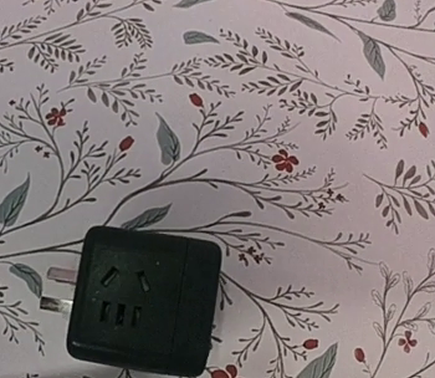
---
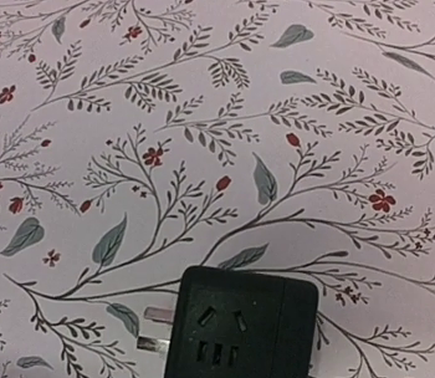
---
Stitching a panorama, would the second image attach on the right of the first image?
no
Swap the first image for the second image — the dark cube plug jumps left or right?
right
